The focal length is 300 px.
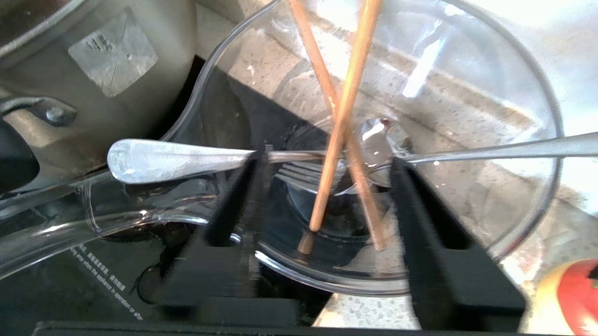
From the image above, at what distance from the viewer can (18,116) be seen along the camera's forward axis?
15.2 cm

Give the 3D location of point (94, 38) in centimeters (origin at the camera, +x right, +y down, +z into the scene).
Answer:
(-10.8, -7.0, 15.7)

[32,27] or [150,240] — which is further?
[150,240]

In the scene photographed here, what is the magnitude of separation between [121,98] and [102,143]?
0.035 meters

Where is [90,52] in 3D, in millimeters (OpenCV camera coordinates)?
(-112, -64, 160)

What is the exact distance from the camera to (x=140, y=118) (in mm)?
219

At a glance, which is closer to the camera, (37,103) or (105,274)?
(37,103)

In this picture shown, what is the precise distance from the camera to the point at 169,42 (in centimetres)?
20.8

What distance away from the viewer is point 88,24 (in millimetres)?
151

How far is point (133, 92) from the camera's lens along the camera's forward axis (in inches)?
7.85

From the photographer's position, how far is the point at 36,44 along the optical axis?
0.138 meters

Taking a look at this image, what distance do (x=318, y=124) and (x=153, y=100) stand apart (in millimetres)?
122

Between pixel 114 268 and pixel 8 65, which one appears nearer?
pixel 8 65

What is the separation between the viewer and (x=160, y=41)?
19.8 centimetres

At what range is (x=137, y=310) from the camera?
0.603ft

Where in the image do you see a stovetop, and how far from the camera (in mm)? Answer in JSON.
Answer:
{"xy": [93, 280], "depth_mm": 190}

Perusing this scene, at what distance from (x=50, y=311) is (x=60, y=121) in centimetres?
11.6

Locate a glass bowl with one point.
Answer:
(537, 93)
